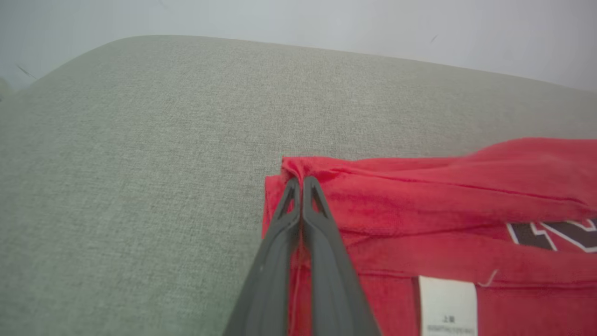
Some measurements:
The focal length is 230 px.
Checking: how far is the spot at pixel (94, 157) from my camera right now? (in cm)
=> approximately 15.0 cm
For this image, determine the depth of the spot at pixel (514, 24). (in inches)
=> approximately 17.5 in
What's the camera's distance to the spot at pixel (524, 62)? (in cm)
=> approximately 49.0 cm
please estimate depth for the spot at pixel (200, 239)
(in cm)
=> approximately 12.2 cm
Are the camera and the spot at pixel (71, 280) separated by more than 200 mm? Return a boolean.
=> false
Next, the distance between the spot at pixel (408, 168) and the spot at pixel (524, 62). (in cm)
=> approximately 61.6 cm
